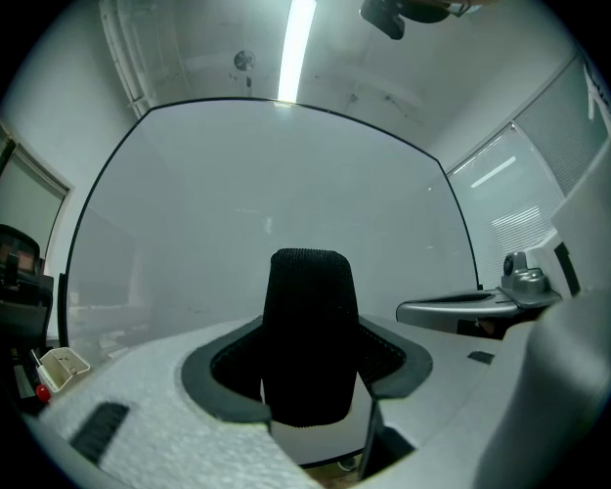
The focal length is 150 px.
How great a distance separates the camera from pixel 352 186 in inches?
11.42

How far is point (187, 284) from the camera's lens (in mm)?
173

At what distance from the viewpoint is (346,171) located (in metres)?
0.300

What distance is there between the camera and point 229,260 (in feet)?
0.645

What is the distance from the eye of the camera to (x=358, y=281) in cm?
23.1

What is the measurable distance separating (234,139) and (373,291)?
0.412m

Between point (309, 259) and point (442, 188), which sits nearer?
point (309, 259)

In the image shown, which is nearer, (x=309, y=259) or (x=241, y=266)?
(x=309, y=259)

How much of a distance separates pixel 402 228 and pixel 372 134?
340mm

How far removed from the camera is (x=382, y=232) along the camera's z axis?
273 millimetres

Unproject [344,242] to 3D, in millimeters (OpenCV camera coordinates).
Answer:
(67, -4, 246)

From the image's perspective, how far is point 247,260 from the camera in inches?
7.99

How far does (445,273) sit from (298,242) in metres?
0.383

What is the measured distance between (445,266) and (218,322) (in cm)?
50.1

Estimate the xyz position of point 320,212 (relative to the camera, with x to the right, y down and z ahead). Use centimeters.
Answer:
(2.5, -5.6, 25.2)

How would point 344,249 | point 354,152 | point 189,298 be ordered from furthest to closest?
1. point 354,152
2. point 344,249
3. point 189,298

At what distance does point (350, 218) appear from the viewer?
0.264 meters

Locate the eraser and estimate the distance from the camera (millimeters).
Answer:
(309, 332), 91 millimeters
